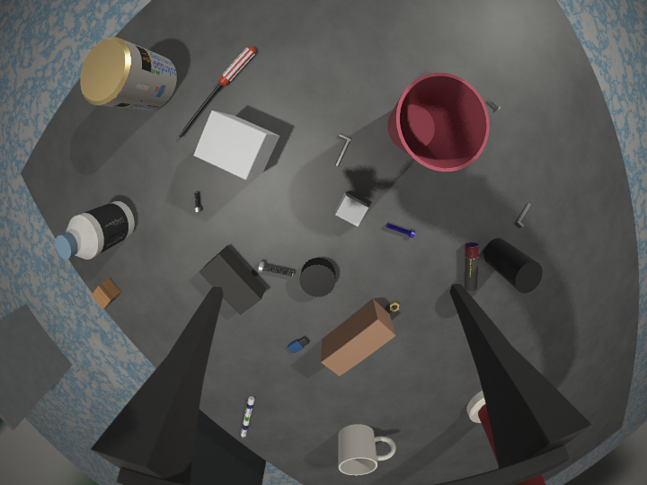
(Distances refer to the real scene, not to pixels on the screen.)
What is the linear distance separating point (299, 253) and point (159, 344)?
30.1cm

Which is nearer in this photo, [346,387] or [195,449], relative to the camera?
[346,387]

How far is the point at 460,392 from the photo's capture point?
467 mm

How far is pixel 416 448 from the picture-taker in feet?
1.718

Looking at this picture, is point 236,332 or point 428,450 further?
point 428,450

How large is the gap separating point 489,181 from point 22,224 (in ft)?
7.169

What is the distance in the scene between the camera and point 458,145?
0.273 m

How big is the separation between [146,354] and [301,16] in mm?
575

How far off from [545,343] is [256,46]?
0.650 meters

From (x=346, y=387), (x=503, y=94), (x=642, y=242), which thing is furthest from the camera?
(x=642, y=242)

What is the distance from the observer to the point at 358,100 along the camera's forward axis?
1.078 feet

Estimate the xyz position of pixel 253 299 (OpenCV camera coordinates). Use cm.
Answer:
(-8.8, 7.2, 37.7)

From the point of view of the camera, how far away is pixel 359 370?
45.0 cm

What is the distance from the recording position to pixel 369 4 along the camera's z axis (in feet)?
0.945

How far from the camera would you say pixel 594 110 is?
1.005ft

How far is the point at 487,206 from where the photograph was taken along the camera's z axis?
14.28 inches

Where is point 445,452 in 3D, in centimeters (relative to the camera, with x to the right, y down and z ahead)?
(27.0, 46.5, 53.2)
